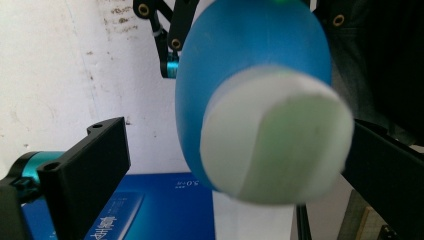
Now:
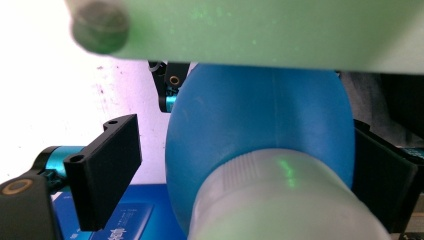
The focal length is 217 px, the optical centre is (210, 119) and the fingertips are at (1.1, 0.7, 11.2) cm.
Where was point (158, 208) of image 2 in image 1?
[150, 196]
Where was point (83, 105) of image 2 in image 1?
[71, 92]
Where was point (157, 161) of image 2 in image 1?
[149, 151]
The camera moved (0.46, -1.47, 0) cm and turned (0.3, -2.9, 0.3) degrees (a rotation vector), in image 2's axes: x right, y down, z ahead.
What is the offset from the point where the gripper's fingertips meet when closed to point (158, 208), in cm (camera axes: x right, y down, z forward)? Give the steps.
Match in image 1: (150, 196)
Lens distortion: small, but the point shifts too little to triangulate reliably
Depth ≈ 28.6 cm
Right of the camera ≈ -7.0 cm
Down from the camera ≈ 11.8 cm
From the fingertips = (right, down, depth) - fingertips = (-7.0, 11.8, 28.6) - (1.1, 0.7, 11.2) = (-8.1, 11.1, 17.4) cm
If I closed now, would that point be between the fingertips? no
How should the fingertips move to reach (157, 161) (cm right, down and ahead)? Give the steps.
Match in image 1: (149, 151)
Lens distortion: small
Without the rotation = (149, 151) rotated by (-0.3, 2.9, -0.3) degrees = (161, 152)
Disparity in y = 152 - 161 = -9 px, too small to triangulate
Depth ≈ 32.2 cm
Right of the camera ≈ -8.0 cm
Down from the camera ≈ 6.3 cm
From the fingertips = (right, down, depth) - fingertips = (-8.0, 6.3, 32.2) - (1.1, 0.7, 11.2) = (-9.1, 5.6, 21.0) cm
If I closed now, would that point be between the fingertips? no
